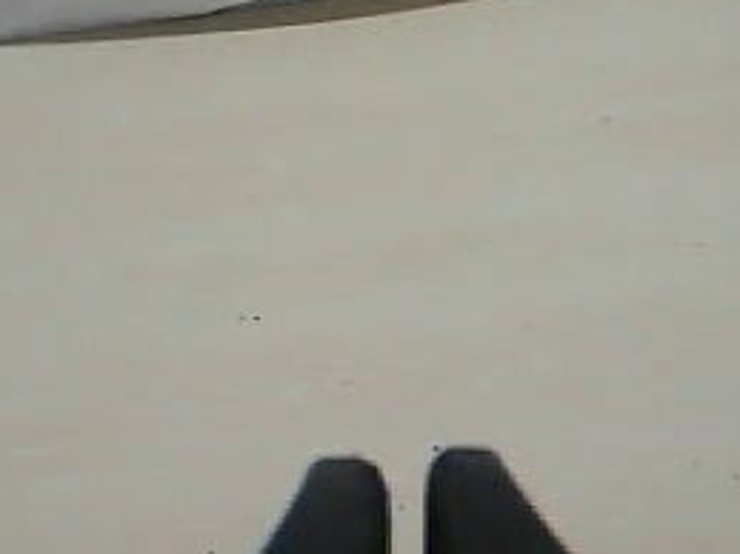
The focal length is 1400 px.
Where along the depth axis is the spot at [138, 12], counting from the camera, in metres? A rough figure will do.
0.67 metres
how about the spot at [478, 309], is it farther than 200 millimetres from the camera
yes
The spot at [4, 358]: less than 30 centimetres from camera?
no
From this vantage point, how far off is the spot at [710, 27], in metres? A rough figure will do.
0.60 metres
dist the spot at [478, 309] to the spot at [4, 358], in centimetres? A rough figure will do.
16 centimetres
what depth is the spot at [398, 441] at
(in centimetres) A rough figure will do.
41 centimetres
